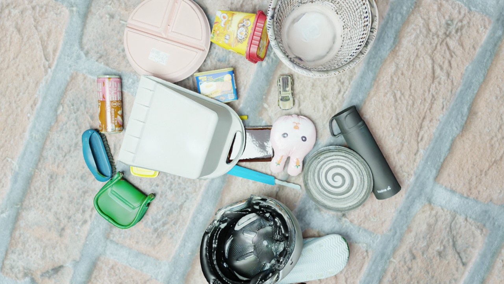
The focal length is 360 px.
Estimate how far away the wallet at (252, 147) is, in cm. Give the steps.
Edge pixels: (229, 151), (273, 151)
True span across the view ~ 11.7 cm
Span in the image = 273 - 229 = 44 px
Distance from the camera = focal length * true span / span in the image = 360 * 11.7 / 44 = 95.7 cm
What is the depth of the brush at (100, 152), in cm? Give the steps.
Edge pixels: (87, 129), (106, 181)
True span across the view ~ 14.3 cm
Span in the image = sqrt((106 - 87)**2 + (181 - 129)**2) = 55 px
Distance from the camera = focal length * true span / span in the image = 360 * 14.3 / 55 = 93.6 cm
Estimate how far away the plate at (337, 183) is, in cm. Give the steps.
Edge pixels: (302, 178), (372, 178)
True span across the view ~ 18.1 cm
Span in the image = 372 - 302 = 70 px
Distance from the camera = focal length * true span / span in the image = 360 * 18.1 / 70 = 93.1 cm
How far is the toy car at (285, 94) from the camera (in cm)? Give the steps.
Edge pixels: (284, 74), (286, 110)
True span across the view ~ 9.1 cm
Span in the image = sqrt((286 - 284)**2 + (110 - 74)**2) = 36 px
Distance from the camera = focal length * true span / span in the image = 360 * 9.1 / 36 = 91.0 cm
